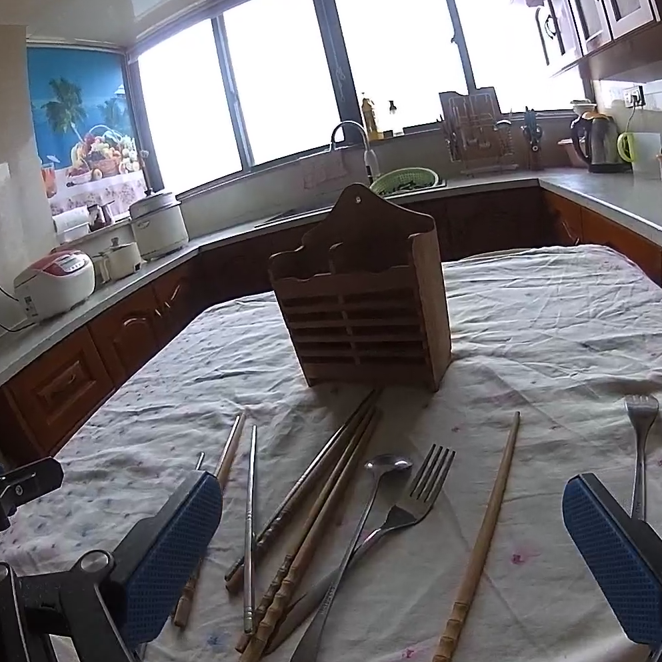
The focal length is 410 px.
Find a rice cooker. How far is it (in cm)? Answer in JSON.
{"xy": [157, 224], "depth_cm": 162.2}
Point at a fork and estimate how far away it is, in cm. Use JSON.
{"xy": [424, 486], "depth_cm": 26.2}
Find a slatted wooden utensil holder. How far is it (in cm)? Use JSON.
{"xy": [361, 287], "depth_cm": 34.3}
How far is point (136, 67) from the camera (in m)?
1.799
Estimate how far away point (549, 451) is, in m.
0.267
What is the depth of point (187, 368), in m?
0.536
